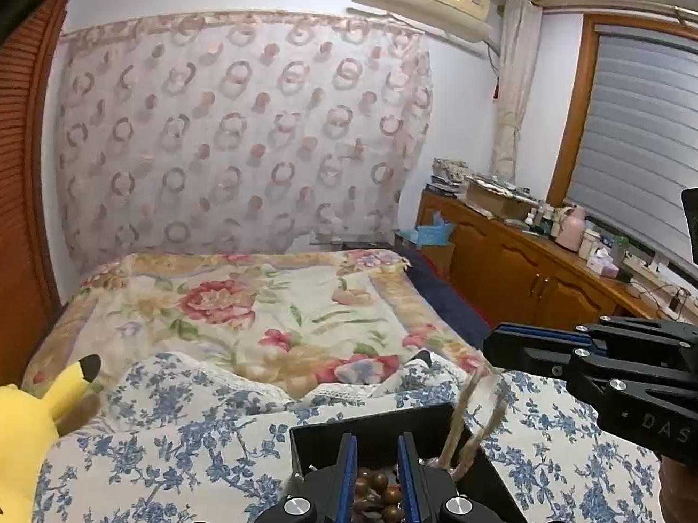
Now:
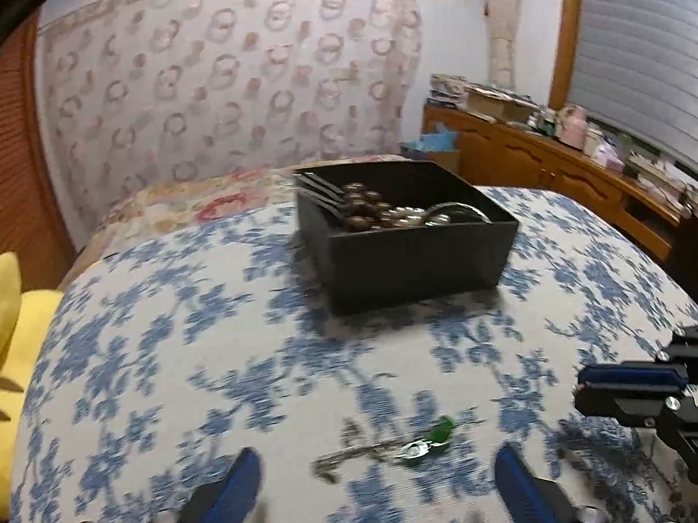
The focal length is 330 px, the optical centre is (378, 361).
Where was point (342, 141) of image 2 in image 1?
[337, 223]
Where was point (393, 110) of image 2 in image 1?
[392, 195]
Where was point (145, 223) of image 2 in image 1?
[128, 299]
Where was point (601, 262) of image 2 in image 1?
[600, 480]
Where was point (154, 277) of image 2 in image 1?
[138, 510]
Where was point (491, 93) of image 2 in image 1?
[492, 187]
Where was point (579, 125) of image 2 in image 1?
[577, 226]
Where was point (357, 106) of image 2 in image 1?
[357, 187]
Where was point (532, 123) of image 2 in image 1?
[530, 220]
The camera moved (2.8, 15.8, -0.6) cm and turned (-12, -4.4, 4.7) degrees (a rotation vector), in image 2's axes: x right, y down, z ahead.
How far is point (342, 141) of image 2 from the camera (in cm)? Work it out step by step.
Match in image 1: (337, 223)
Lens distortion: too large to triangulate
Depth ≈ 176.6 cm
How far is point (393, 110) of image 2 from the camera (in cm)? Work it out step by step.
Match in image 1: (392, 195)
Lens distortion: too large to triangulate
Depth ≈ 170.0 cm
